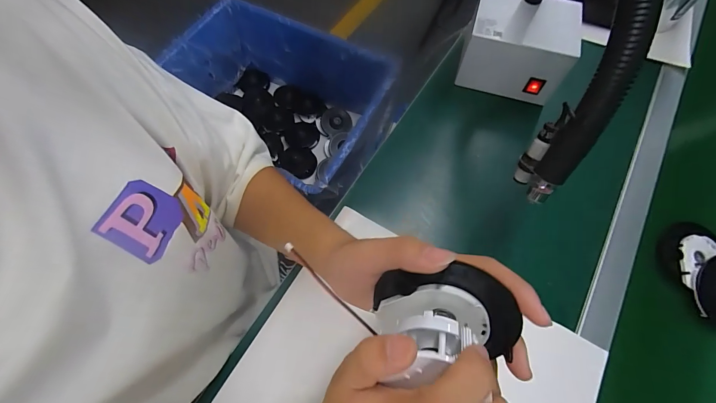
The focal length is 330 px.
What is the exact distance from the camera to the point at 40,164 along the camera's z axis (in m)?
0.174

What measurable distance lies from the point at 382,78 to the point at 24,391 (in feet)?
2.786

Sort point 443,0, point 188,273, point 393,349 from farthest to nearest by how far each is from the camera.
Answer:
point 443,0 > point 188,273 > point 393,349

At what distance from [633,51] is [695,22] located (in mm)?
580

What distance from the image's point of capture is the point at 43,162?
17.5 centimetres

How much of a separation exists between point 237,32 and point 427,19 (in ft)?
3.450

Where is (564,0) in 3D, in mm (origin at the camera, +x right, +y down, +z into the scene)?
(329, -320, 522)

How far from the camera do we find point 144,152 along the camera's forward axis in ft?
0.750

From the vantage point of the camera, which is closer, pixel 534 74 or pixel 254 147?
pixel 254 147

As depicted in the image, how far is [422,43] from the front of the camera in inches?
66.09

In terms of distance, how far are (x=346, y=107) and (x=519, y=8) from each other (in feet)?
1.912

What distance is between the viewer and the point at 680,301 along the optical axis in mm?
446

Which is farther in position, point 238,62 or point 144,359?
point 238,62

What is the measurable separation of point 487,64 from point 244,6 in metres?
0.707

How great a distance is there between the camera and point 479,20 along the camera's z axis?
497 millimetres

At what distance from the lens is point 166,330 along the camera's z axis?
0.253 metres

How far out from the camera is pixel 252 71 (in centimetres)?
105.6

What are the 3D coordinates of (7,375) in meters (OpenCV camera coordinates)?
(-0.168, 0.083, 0.157)

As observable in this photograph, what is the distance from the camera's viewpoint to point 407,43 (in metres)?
1.741

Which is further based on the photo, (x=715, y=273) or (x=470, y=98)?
(x=470, y=98)

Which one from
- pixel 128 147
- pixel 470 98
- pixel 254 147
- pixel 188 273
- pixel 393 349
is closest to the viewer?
pixel 393 349

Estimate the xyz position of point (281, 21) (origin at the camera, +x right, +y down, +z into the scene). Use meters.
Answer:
(-0.204, -0.479, 0.873)

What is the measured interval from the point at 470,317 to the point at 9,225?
258 millimetres
